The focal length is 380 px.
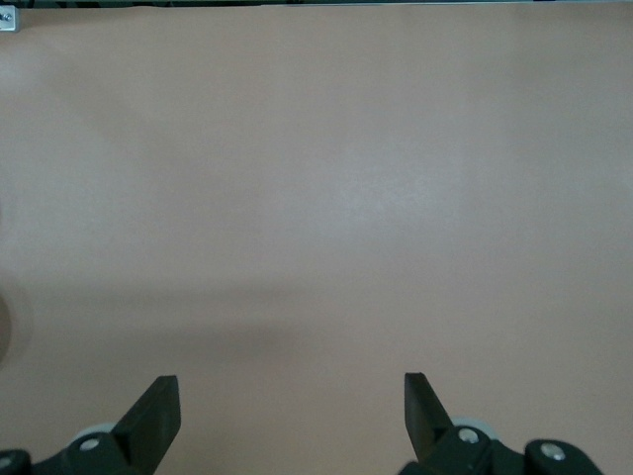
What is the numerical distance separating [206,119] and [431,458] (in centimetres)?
63.0

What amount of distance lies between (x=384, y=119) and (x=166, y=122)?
36.0 cm

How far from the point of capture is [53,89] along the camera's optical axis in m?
0.632

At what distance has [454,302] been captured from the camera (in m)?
0.639

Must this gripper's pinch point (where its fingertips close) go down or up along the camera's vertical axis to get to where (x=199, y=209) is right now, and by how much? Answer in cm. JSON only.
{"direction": "up", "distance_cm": 10.9}

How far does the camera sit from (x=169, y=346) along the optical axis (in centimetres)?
64.8

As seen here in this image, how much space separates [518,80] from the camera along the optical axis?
62.2 cm

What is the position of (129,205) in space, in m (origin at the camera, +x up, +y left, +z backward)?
(0.057, 0.319, -0.639)

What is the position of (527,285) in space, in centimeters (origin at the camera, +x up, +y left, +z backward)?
(-7.8, -34.9, -63.7)

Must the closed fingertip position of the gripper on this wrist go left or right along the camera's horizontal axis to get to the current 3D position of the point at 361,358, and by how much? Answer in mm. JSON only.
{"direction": "right", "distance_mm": 82}

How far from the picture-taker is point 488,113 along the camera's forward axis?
2.052 feet

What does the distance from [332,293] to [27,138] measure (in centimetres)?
57.5

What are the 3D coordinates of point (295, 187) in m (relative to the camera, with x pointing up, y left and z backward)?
(0.085, 0.039, -0.635)

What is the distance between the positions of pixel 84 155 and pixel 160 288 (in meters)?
0.256

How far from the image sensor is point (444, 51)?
0.622 meters

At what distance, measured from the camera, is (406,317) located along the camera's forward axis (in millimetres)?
641

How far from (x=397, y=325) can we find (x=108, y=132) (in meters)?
0.581

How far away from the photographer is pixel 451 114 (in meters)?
0.626

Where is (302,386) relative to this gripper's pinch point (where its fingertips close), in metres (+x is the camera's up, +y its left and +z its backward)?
(-0.190, 0.018, -0.484)

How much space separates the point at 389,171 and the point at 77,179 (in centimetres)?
52.2

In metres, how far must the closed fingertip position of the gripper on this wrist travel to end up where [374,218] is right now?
0.491

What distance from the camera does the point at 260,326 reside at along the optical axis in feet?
2.116
